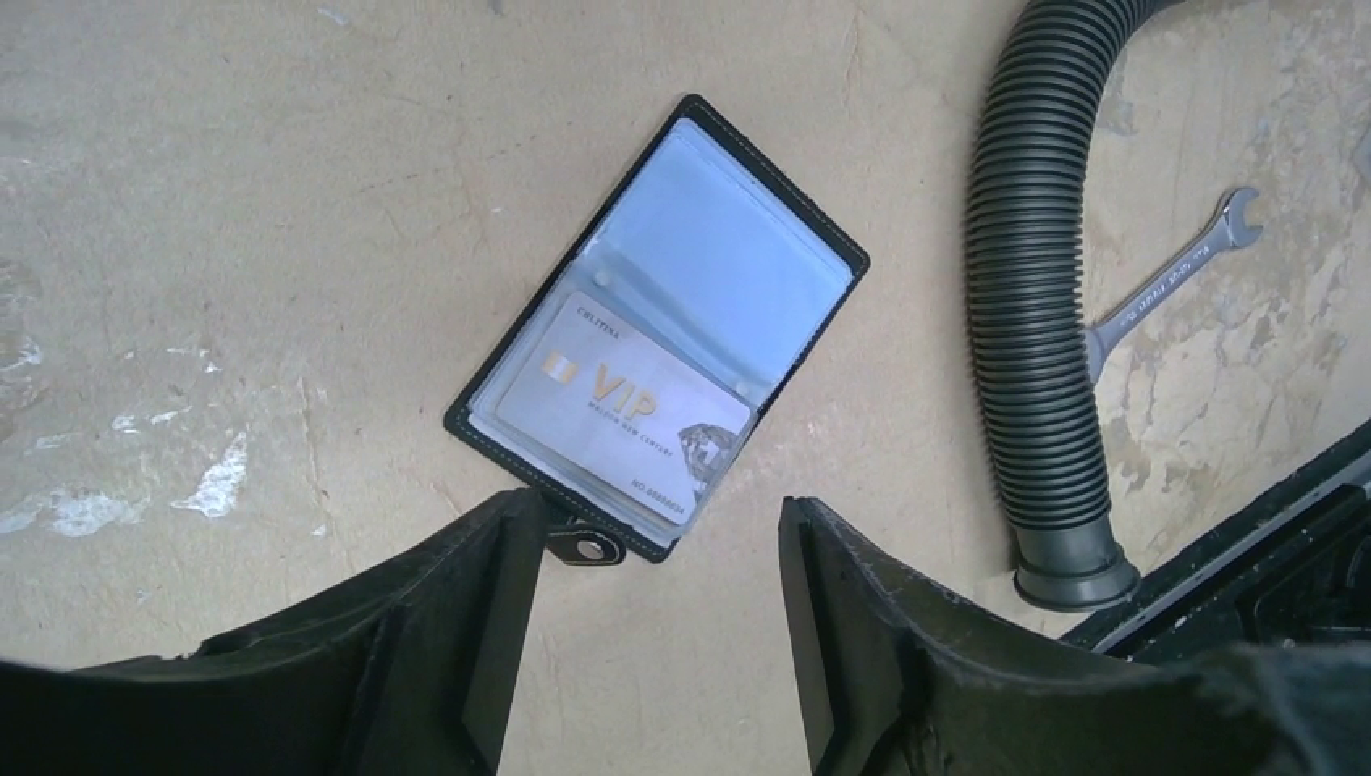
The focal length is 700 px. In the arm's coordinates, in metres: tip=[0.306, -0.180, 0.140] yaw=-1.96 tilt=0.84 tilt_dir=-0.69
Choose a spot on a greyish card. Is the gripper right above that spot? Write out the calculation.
Greyish card: pixel (611, 403)
Spot straight below the gripper: (572, 442)
Gap right in the picture ≈ 0.015 m
Gap up in the picture ≈ 0.015 m
Picture right, in the arm's axes = (cos(yaw), sin(yaw)) = (cos(-1.96), sin(-1.96)) = (-0.379, -0.925)
Picture up, in the arm's axes = (-sin(yaw), cos(yaw)) = (0.925, -0.379)
Move = gap right × picture right + gap up × picture up = 0.015 × (-0.379, -0.925) + 0.015 × (0.925, -0.379) = (0.008, -0.020) m
Target = tip + move = (0.306, -0.180) + (0.008, -0.020) = (0.314, -0.200) m
Distance to move = √(0.008² + (-0.020)²) = 0.022 m
Lined up (within 0.02 m)? 0.022 ≥ 0.02, so no
